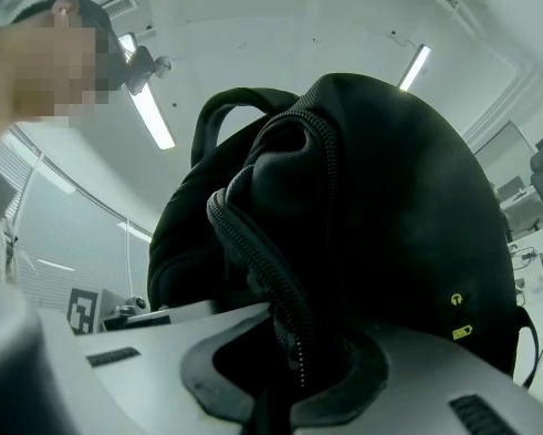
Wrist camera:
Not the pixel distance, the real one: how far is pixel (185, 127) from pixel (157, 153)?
Roughly 0.65 m
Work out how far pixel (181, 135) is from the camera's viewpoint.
Roughly 2.33 m
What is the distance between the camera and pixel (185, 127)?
Roughly 2.23 m
